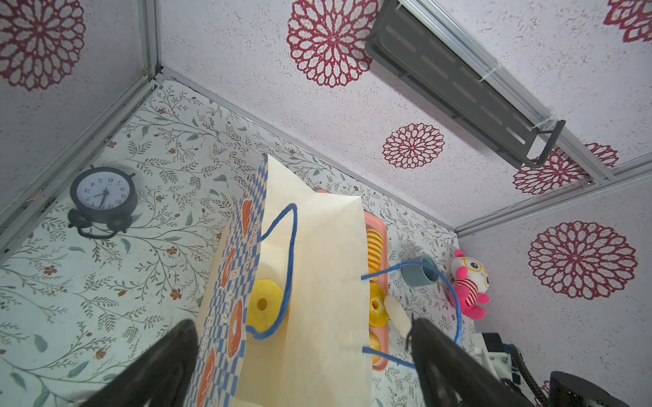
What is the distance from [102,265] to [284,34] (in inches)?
21.62

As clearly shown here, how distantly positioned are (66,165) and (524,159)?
93.3 cm

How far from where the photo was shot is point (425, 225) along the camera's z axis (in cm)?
83.7

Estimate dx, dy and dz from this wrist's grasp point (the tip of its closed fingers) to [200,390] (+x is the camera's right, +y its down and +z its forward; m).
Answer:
(-0.110, 0.135, 0.145)

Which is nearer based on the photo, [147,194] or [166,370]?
[166,370]

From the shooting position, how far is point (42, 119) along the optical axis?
385mm

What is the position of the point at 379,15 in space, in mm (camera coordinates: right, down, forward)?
(131, -312, 405)

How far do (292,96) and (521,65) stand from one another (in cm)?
50.8

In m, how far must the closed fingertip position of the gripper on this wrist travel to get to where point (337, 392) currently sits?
0.210

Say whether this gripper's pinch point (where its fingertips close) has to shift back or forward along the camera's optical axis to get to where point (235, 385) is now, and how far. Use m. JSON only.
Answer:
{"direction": "forward", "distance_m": 0.074}

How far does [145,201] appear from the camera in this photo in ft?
1.462

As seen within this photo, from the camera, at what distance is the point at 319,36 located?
1.635ft

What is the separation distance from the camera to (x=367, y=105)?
0.605 m

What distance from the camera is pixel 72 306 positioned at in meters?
0.343

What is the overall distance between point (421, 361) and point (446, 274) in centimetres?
84.2

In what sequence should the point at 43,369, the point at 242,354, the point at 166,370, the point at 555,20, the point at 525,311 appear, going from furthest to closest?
the point at 525,311 → the point at 555,20 → the point at 43,369 → the point at 242,354 → the point at 166,370

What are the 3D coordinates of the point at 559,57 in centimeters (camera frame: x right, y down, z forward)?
(50.0, -26.5, 44.8)

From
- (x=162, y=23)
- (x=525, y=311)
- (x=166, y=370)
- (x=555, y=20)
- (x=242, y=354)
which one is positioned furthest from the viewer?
(x=525, y=311)

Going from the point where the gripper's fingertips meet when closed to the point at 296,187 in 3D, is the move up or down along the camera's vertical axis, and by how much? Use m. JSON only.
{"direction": "up", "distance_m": 0.069}

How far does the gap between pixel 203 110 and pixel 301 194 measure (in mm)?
442

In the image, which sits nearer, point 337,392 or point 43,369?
point 337,392

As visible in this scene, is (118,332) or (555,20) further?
(555,20)

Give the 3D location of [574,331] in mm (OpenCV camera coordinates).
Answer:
(698, 313, 593)

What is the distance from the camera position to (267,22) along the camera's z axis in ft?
1.620

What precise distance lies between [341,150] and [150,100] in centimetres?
52.4

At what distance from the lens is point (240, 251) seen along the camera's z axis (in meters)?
0.272

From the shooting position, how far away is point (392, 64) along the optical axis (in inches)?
16.62
